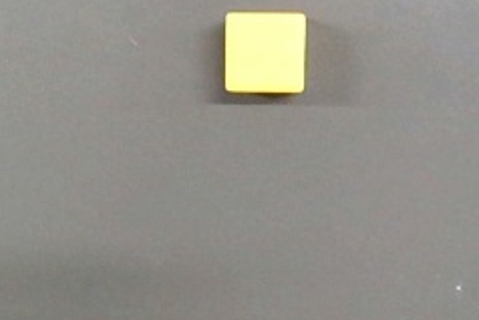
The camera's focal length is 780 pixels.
How wide is the block seen at (264, 41), so I know how far to open the claw? Use cm. No need to be exact. Leave out the unit.
Answer: 5
Tell me the distance between the camera and the block seen at (264, 41). Use cm. No need to be exact. Leave out the unit.
Answer: 49
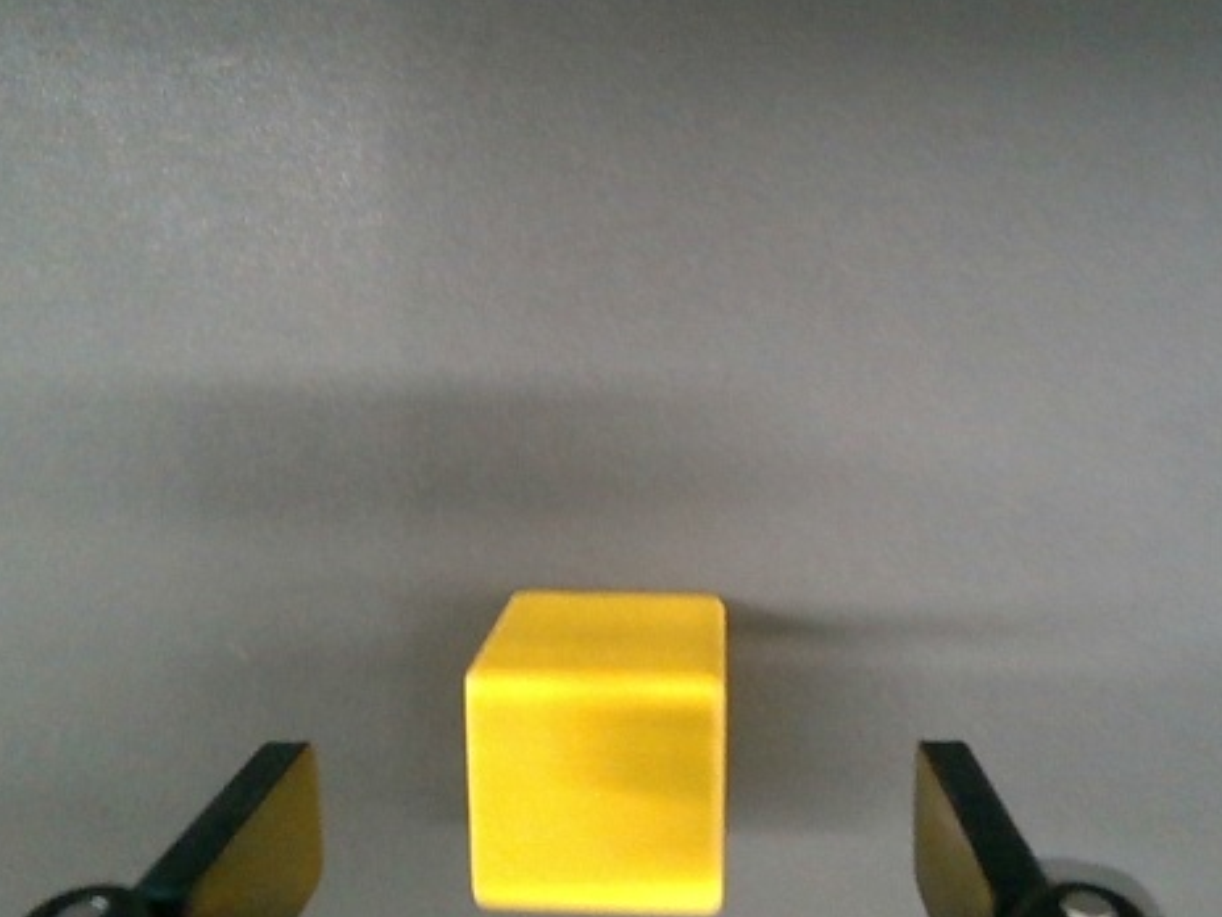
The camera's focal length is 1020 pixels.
Tell me the distance between the camera and the block seen at (593, 691). Use cm. No need to be exact. Leave out the unit.
Answer: 19
